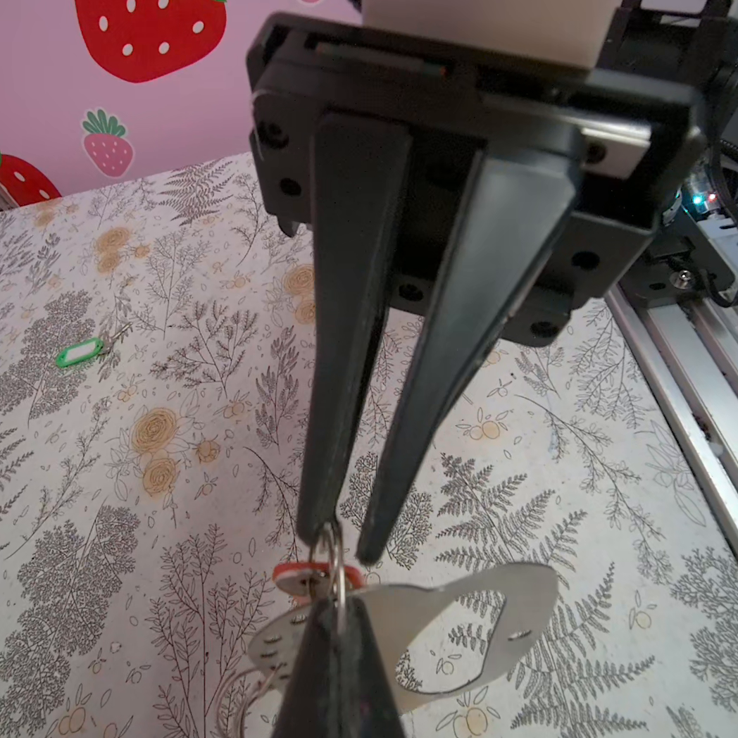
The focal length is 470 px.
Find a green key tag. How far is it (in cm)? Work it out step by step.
Location: (86, 350)
Edge pixels: (55, 362), (103, 343)
Span in the image = sqrt((103 - 55)^2 + (362 - 343)^2) = 52 px
Actual span: about 5.0 cm
Depth = focal length * actual span / span in the image = 470 * 5.0 / 52 = 45.2 cm
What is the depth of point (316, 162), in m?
0.098
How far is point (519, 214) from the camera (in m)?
0.090
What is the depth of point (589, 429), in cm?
31.3
